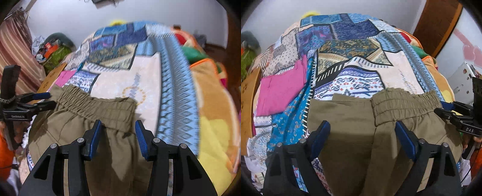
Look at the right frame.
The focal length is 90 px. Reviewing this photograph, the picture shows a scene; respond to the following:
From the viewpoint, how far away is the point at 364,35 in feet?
1.161

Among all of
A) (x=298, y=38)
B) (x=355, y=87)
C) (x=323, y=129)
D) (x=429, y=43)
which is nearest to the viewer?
(x=323, y=129)

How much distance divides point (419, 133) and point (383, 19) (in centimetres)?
181.9

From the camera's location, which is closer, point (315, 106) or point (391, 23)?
point (315, 106)

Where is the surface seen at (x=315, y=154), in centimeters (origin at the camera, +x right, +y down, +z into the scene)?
(-4.0, 5.0, 6.2)

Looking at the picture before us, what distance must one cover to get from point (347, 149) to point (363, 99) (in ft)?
0.245

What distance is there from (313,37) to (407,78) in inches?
16.66

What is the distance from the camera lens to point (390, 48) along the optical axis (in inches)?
11.99

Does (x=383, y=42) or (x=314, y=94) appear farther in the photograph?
(x=383, y=42)

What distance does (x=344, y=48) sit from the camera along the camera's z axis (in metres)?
0.213

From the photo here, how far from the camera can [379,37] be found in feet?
1.102

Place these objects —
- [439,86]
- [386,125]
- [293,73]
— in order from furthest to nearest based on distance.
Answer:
[439,86], [293,73], [386,125]

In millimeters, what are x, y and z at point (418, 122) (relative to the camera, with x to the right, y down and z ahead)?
(86, 39, 117)

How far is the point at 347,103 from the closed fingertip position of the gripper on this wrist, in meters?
0.034

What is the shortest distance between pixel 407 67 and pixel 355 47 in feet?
0.602

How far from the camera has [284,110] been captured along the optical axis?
180 millimetres

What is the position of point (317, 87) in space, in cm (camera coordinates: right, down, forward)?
(-10.0, -2.1, 19.0)

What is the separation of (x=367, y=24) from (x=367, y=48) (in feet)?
0.871

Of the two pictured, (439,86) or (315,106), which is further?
(439,86)

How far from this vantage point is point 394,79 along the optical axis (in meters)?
0.213

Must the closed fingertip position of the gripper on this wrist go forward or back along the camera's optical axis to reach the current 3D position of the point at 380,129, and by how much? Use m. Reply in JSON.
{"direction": "back", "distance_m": 0.021}

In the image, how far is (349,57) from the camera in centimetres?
19.5

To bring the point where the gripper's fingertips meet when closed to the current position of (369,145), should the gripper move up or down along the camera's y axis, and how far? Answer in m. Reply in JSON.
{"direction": "down", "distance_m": 0.025}

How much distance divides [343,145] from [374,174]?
0.184 ft

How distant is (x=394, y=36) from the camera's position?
341mm

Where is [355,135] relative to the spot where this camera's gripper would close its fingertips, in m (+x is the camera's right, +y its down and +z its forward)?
(-0.007, 0.012, -0.025)

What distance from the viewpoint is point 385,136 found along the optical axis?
10.2cm
